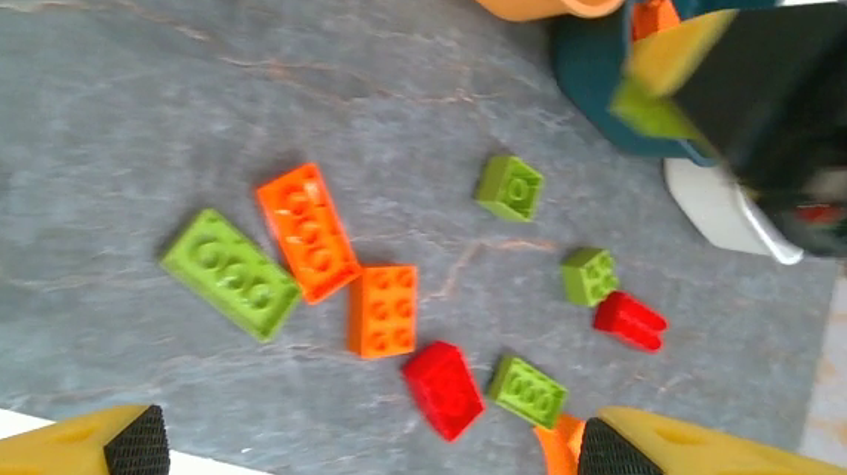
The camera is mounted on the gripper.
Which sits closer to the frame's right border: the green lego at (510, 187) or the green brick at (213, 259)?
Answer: The green lego.
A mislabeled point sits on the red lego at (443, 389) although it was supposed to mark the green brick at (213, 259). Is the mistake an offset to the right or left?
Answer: Right.
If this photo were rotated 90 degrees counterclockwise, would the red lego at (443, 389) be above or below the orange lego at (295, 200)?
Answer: Above.
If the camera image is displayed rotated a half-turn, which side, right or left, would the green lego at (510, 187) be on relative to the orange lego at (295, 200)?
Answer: Left.
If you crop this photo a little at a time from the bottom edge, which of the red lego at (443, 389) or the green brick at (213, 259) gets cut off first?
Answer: The red lego.
